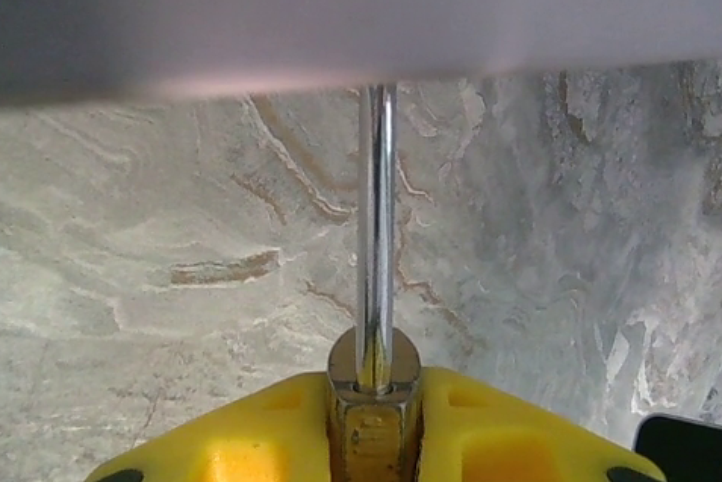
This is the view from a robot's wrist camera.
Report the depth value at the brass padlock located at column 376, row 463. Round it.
about 0.07 metres

